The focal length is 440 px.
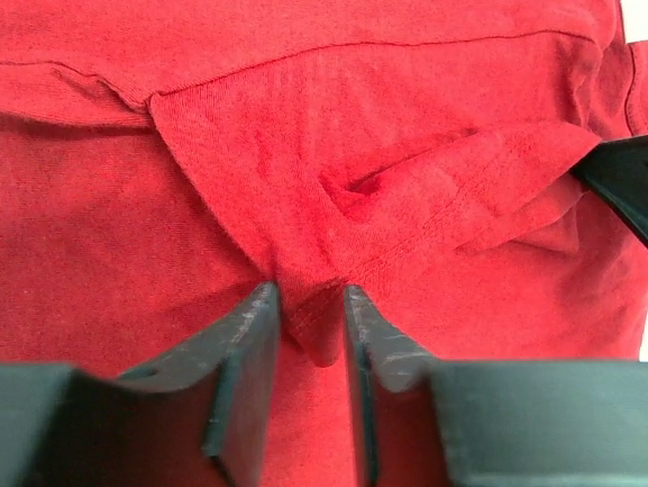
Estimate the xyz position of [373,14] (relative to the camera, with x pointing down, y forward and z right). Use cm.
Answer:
(-9.0, 17.2, 1.9)

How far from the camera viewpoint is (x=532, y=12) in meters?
0.202

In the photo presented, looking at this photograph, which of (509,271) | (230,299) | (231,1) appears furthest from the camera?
(509,271)

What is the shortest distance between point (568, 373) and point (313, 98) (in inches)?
5.73

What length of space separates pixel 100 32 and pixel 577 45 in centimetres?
20.2

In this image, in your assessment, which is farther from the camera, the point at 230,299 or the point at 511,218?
the point at 511,218

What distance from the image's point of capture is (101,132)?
136 millimetres

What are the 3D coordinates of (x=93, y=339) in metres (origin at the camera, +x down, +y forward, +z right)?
(0.030, 0.139, -0.073)

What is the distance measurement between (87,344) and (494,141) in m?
0.164

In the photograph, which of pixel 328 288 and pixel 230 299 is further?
pixel 328 288

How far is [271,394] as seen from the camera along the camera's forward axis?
159 mm

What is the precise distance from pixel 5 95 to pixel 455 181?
147 millimetres

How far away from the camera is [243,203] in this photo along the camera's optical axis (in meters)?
0.145

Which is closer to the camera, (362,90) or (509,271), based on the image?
(362,90)

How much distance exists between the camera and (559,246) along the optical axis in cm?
20.8

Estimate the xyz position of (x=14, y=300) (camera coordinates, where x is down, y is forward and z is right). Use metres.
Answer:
(0.017, 0.130, -0.092)

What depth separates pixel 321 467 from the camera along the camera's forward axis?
0.174 m

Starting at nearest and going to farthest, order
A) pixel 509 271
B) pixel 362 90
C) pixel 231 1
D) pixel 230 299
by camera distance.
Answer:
pixel 230 299
pixel 231 1
pixel 362 90
pixel 509 271

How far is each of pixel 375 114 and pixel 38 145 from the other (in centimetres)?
11.6

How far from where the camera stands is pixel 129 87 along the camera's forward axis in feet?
0.445

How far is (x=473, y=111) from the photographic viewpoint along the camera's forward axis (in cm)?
19.3

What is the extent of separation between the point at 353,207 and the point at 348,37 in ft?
0.217

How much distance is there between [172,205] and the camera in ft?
0.475
